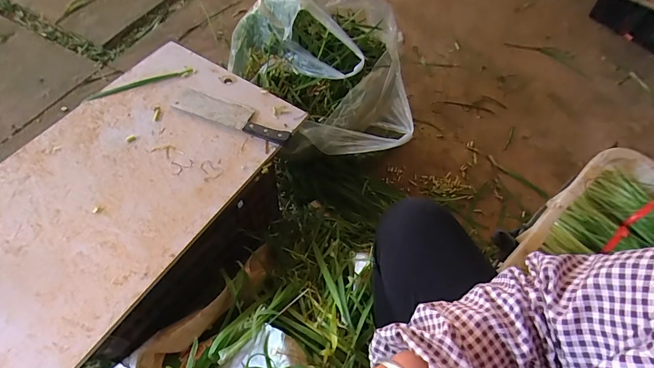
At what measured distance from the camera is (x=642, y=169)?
747mm

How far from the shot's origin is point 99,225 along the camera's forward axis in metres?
0.65

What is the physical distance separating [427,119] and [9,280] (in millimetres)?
1202

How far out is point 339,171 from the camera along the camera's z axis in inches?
39.54

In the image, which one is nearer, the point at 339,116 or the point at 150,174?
the point at 150,174

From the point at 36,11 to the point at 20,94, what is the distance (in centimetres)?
53.5

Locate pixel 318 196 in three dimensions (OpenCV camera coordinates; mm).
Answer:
(-24, 37, 1031)

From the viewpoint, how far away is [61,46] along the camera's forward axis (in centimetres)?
143.4

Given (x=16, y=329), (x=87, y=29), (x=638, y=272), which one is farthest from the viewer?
(x=87, y=29)

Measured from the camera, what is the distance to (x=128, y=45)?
145.6 cm

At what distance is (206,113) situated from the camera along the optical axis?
78.5 centimetres

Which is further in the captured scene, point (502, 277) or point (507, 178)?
point (507, 178)

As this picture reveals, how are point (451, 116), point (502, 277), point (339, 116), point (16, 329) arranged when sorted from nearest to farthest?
point (502, 277) → point (16, 329) → point (339, 116) → point (451, 116)

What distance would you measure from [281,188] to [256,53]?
388 millimetres

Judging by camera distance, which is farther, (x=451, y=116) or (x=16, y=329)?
(x=451, y=116)

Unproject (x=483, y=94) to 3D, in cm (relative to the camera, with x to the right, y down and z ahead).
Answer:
(63.8, -36.4, 149.3)

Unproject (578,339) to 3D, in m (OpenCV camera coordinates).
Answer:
(0.214, 0.132, 0.311)

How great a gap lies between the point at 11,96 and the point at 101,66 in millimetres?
294

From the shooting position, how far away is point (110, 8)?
5.190 feet

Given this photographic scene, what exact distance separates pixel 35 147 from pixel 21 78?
0.79 metres

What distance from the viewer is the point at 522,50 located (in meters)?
1.78

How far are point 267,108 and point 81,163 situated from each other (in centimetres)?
38.4

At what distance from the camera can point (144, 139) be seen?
74.9 centimetres
